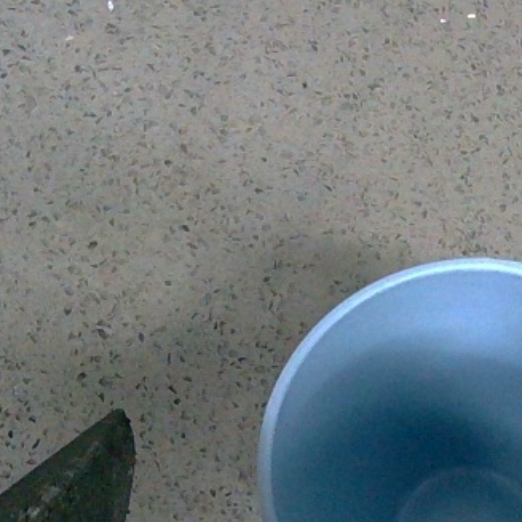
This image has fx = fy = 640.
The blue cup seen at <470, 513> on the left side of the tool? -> no
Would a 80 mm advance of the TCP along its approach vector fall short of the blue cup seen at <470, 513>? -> no
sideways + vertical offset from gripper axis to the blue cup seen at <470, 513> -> 29 mm right, 75 mm down
